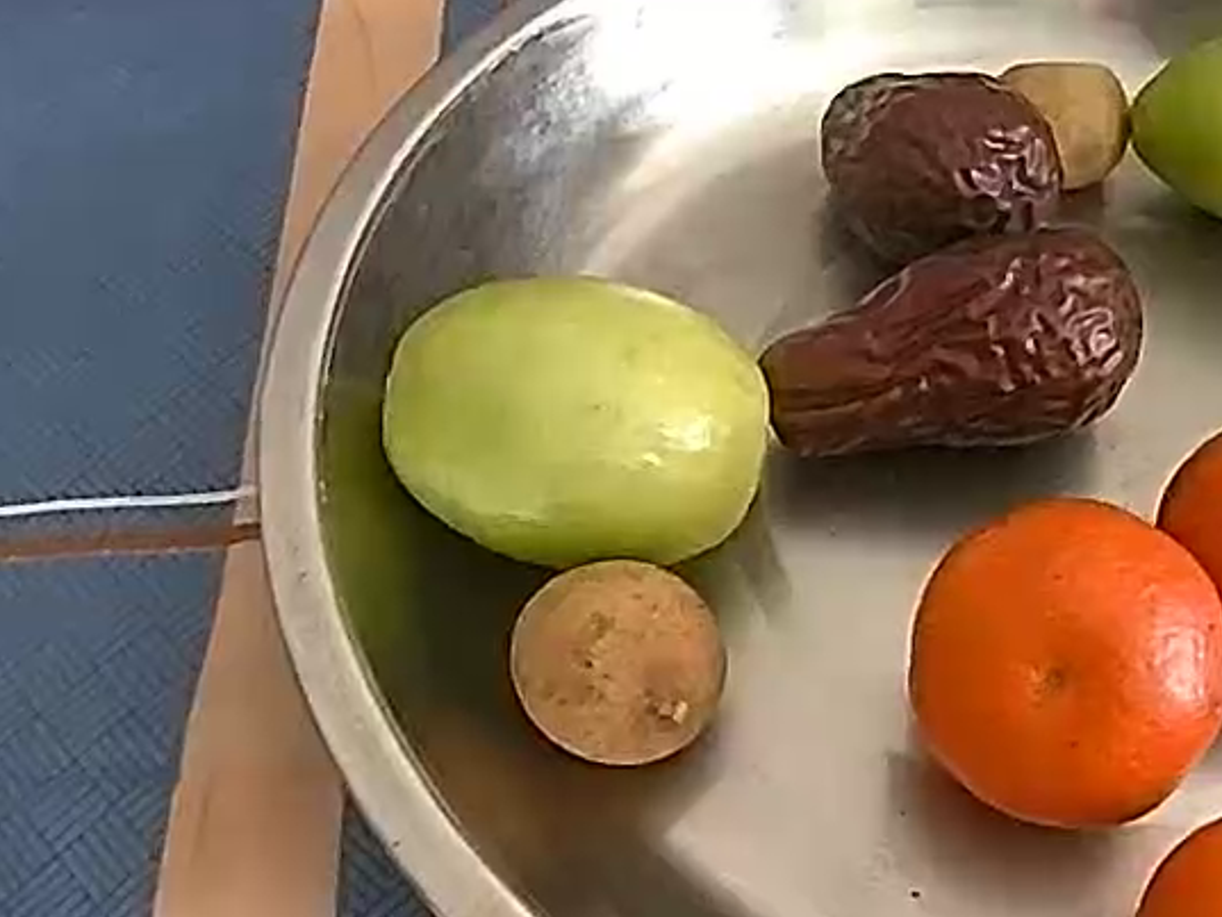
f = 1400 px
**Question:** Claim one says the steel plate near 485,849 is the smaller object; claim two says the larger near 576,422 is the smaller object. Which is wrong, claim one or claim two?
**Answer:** Claim one

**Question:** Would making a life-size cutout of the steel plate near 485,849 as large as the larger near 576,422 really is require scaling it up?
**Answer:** No

